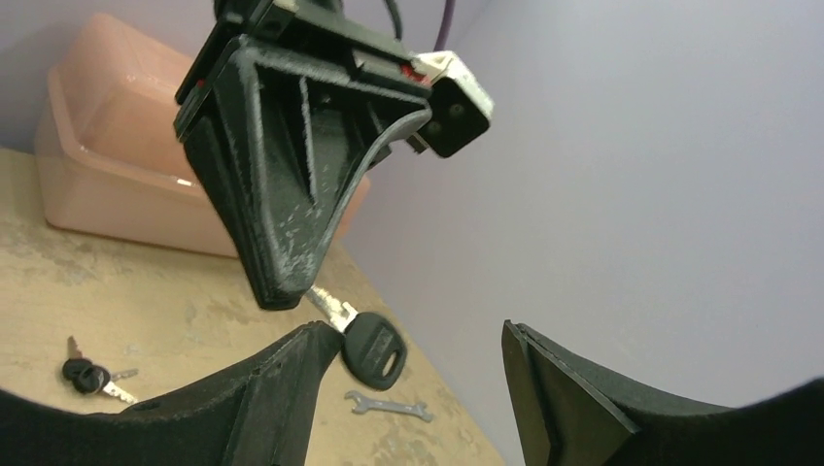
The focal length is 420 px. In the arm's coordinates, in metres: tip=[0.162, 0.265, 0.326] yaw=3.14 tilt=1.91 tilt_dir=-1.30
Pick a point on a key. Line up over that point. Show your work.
Key: pixel (373, 349)
Going straight down, the gripper lands at: (375, 356)
Error right in the image: about -0.001 m
Error up in the image: about 0.002 m
Image right, in the arm's axes = (cos(yaw), sin(yaw)) = (cos(3.14), sin(3.14)) = (-1.000, 0.002)
Image up, in the arm's axes = (-sin(yaw), cos(yaw)) = (-0.002, -1.000)
Move = error right * image right + error up * image up = -0.001 * (-1.000, 0.002) + 0.002 * (-0.002, -1.000) = (0.001, -0.002) m
Target = tip + move = (0.162, 0.265) + (0.001, -0.002) = (0.163, 0.263) m
Length of the move = sqrt(0.001^2 + (-0.002)^2) = 0.002 m
Lined up to begin with (within 0.02 m)? 0.002 < 0.02, so yes
